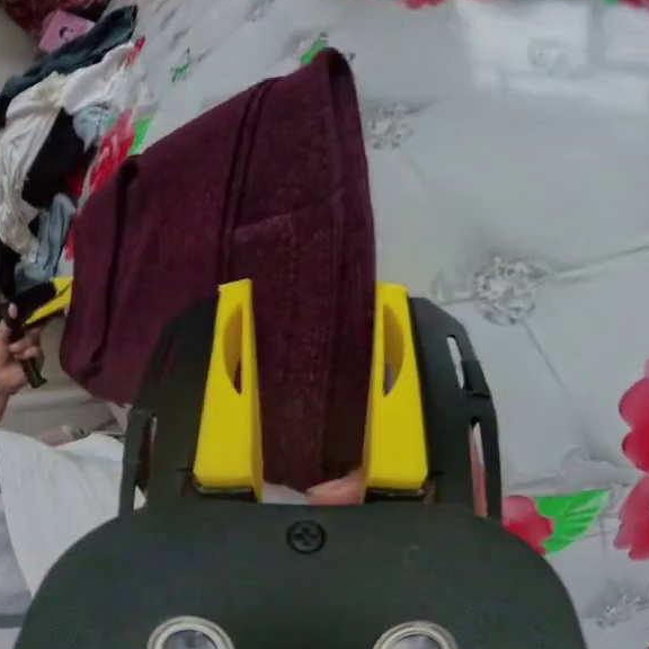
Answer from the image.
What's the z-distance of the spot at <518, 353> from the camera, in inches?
5.9 in or so.

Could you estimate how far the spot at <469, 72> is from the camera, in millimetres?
Roughly 145 mm.

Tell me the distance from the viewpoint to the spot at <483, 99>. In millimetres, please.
Approximately 144 mm.

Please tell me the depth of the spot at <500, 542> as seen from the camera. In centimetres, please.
About 4.8 cm.

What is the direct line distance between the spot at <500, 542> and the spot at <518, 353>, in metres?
I get 0.124 m.

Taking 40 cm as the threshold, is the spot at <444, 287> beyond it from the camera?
No

